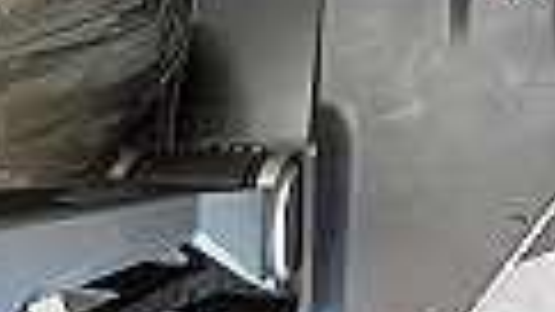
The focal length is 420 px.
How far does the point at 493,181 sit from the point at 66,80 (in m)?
0.362

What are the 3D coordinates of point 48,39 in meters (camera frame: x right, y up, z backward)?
(-0.166, 0.085, -0.302)

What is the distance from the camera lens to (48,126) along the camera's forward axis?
335 millimetres

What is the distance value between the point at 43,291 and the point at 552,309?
0.679m

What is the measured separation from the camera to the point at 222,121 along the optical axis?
1.586 feet

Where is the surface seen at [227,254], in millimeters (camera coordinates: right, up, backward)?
(-35, -69, -290)

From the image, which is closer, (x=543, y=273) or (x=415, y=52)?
(x=415, y=52)

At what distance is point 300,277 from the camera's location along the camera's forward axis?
0.369 m

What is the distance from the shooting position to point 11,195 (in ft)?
0.802

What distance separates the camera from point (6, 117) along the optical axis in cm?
31.2

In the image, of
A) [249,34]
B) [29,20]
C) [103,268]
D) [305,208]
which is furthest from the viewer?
[249,34]

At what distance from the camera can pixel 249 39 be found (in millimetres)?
493

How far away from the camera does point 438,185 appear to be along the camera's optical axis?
370 mm

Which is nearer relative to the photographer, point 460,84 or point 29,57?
point 29,57

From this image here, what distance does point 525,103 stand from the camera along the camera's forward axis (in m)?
0.357

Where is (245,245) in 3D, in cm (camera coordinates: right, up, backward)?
(-2.4, -6.6, -30.7)

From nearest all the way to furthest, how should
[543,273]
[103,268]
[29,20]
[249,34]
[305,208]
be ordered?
[103,268] → [29,20] → [305,208] → [249,34] → [543,273]

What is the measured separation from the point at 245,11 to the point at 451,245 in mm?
350

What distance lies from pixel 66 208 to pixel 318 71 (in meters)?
0.296

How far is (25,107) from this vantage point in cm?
31.6

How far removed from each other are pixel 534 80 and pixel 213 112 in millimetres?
328

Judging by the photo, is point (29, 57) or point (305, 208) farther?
point (305, 208)

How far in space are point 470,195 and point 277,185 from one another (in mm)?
171
